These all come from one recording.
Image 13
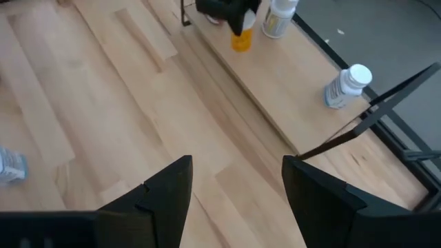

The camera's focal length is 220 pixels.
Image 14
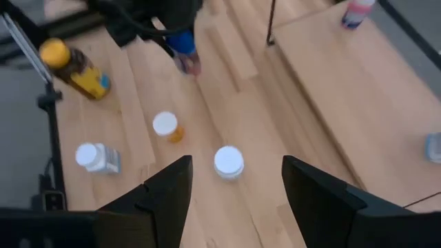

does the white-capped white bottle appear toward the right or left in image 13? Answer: right
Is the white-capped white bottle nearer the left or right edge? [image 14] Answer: left
